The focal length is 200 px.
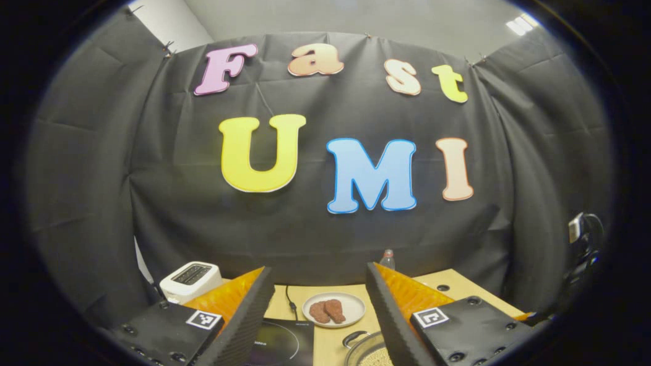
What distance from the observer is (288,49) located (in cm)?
71.6

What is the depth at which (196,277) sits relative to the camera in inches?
17.19

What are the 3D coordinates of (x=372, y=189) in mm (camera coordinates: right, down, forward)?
(170, 27, 691)

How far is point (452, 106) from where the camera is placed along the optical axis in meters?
0.716

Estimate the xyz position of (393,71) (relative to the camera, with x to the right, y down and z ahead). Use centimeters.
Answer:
(32.0, -58.0, 73.3)

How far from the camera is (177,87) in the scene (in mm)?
647

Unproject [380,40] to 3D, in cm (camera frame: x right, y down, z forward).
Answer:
(30.7, -85.8, 75.5)

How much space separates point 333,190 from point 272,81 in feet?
1.826

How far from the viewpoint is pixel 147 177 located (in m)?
0.625

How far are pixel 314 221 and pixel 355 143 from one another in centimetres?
34.9

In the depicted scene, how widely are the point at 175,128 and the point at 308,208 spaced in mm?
707

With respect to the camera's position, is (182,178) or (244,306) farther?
(182,178)

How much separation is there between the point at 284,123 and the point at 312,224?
16.89 inches

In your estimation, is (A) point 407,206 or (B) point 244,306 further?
(A) point 407,206

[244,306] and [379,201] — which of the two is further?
[379,201]

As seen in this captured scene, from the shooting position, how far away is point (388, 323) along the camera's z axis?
2.87 inches

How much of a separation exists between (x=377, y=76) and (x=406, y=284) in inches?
34.08

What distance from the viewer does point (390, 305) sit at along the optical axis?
82 mm

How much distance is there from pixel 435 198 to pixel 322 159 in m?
0.482

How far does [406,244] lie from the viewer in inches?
27.82

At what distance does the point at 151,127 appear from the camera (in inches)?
24.47
